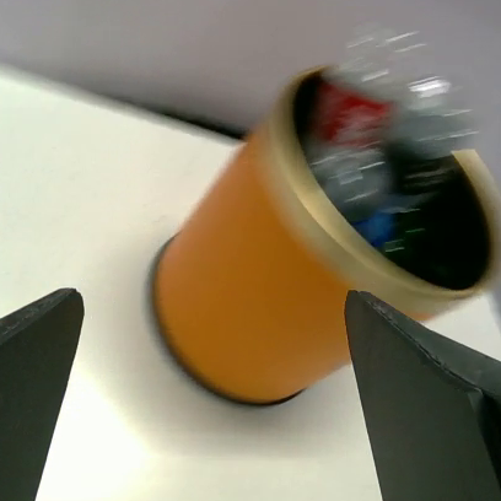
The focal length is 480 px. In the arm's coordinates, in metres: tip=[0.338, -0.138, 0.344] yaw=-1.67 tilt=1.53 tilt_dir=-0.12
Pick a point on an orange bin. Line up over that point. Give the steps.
Orange bin: pixel (253, 279)
Going straight down, the gripper lands at: (33, 482)
Gap right in the image ≈ 0.108 m
Gap up in the image ≈ 0.128 m
Image right, in the arm's axes = (cos(yaw), sin(yaw)) = (cos(-1.67), sin(-1.67)) = (-0.099, -0.995)
Image up, in the arm's axes = (-sin(yaw), cos(yaw)) = (0.995, -0.099)
Move = gap right · image right + gap up · image up = 0.108 · (-0.099, -0.995) + 0.128 · (0.995, -0.099) = (0.117, -0.120) m
Goal = tip + move = (0.338, -0.138) + (0.117, -0.120) = (0.455, -0.258) m
Distance to move = √(0.117² + (-0.120)²) = 0.168 m
Lined up before moving (within 0.02 m)? 0.168 ≥ 0.02, so no
